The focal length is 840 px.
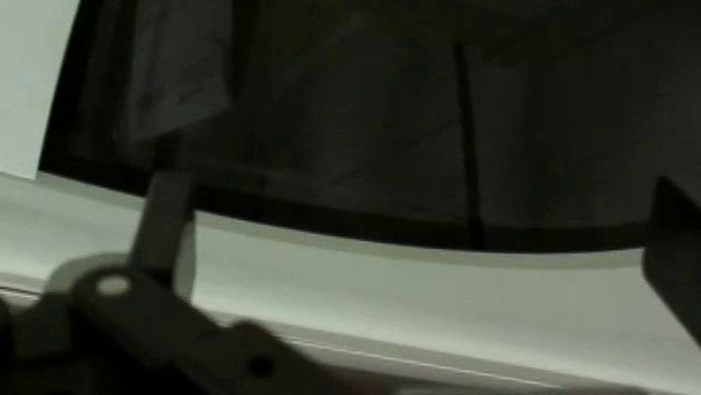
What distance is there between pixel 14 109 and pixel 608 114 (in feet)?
0.749

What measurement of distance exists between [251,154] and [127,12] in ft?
0.199

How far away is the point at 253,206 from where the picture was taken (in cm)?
26.1

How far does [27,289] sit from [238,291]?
6.1 centimetres

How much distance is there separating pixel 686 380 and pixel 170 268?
0.804ft

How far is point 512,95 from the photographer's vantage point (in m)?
0.327

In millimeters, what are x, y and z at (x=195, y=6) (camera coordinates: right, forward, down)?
(-52, 274, -64)

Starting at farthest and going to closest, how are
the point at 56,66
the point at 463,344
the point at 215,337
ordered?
the point at 463,344
the point at 56,66
the point at 215,337

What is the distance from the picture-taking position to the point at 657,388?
311 millimetres

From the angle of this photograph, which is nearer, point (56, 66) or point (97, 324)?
point (97, 324)

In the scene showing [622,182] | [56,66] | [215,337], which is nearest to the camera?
[215,337]

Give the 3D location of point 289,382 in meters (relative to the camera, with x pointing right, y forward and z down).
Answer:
(-0.007, 0.091, 0.019)

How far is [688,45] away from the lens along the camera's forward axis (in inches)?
14.93

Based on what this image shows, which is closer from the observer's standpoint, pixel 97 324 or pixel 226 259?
pixel 97 324

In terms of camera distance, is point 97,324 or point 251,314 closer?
point 97,324

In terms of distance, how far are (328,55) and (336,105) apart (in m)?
0.019

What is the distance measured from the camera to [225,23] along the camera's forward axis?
27.7 centimetres

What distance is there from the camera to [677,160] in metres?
0.353

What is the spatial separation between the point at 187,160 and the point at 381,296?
0.241 ft

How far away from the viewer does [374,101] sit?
0.972 feet

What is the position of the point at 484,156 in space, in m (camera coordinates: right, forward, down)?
(0.047, 0.311, -0.015)

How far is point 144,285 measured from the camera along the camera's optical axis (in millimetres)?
115

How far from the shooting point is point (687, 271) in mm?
156
